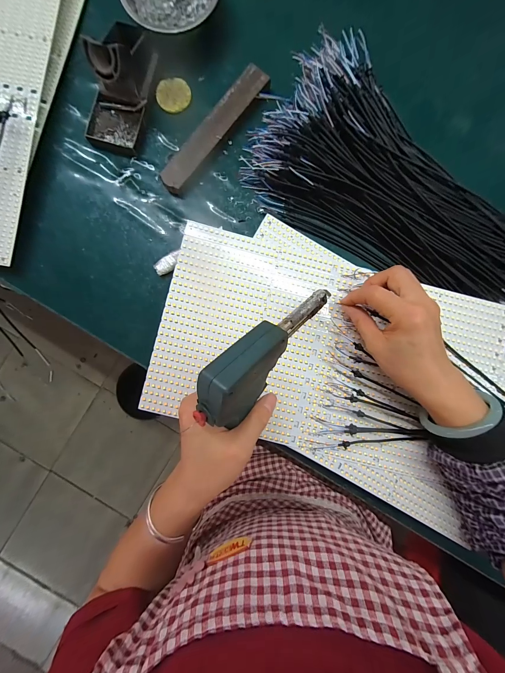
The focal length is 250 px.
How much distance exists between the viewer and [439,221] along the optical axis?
12.33 inches

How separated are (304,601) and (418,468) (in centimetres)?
21.3

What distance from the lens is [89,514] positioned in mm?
1128

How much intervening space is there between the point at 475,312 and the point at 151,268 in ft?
1.397

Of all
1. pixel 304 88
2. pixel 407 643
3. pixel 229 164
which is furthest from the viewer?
pixel 229 164

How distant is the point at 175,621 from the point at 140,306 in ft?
1.029

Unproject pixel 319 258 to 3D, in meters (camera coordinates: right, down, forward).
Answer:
(0.083, -0.097, 0.312)

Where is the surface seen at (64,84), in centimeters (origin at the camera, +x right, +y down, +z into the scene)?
(-26.4, -35.3, 35.2)

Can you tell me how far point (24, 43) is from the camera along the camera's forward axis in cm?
32.6

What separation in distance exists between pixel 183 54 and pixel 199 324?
1.297 feet

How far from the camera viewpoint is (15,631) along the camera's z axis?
111.0 cm

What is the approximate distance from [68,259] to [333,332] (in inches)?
14.38

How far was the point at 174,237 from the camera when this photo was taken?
348 mm

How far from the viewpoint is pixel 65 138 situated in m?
0.358

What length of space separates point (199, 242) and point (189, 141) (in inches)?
6.07

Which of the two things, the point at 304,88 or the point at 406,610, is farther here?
the point at 304,88

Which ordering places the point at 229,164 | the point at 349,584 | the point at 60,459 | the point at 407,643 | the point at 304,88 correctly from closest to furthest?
the point at 407,643 < the point at 349,584 < the point at 304,88 < the point at 229,164 < the point at 60,459

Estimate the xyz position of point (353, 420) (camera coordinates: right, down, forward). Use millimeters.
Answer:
(123, 102, 305)

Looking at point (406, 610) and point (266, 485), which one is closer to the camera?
point (406, 610)

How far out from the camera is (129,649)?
0.610ft

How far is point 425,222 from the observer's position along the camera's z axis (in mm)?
318

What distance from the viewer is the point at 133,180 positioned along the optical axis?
1.152ft

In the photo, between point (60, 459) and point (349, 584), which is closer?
point (349, 584)
